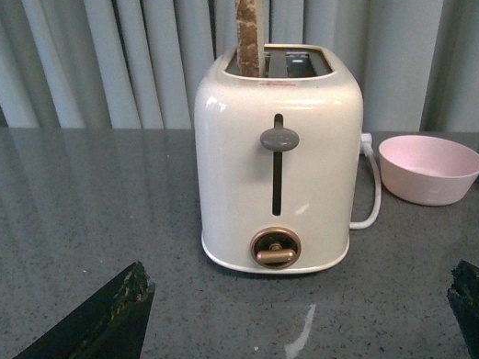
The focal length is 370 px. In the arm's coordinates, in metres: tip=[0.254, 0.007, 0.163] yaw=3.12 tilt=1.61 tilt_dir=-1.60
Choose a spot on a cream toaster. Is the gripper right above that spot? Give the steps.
Cream toaster: at (278, 134)
Going straight down, the gripper lands: below the image
Offset right in the image ≈ 0.003 m
Offset up in the image ≈ 0.137 m
Image right, in the arm's axes = (cos(yaw), sin(yaw)) = (cos(3.12), sin(3.12)) = (-1.000, 0.022)
Image up, in the arm's axes = (-sin(yaw), cos(yaw)) = (-0.022, -1.000)
Move = offset right · image right + offset up · image up = 0.003 · (-1.000, 0.022) + 0.137 · (-0.022, -1.000) = (-0.006, -0.137) m
Target = tip + move = (0.254, 0.007) + (-0.006, -0.137) = (0.248, -0.130) m
Length of the move = √((-0.006)² + (-0.137)²) = 0.137 m
Lined up (within 0.02 m)? 0.137 ≥ 0.02, so no
